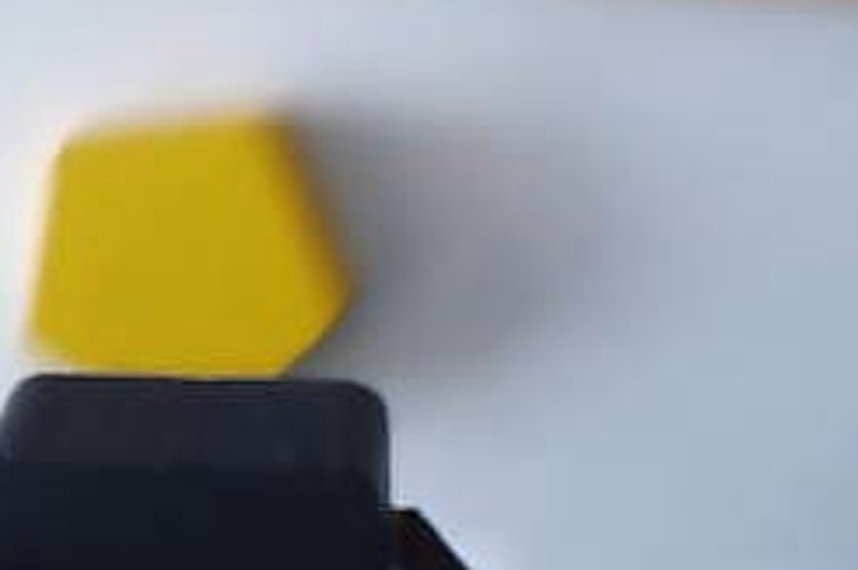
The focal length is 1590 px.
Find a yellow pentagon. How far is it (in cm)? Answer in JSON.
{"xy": [190, 260], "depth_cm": 16.4}
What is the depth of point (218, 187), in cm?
16.4
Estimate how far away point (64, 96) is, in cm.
17.6
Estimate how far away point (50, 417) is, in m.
0.118
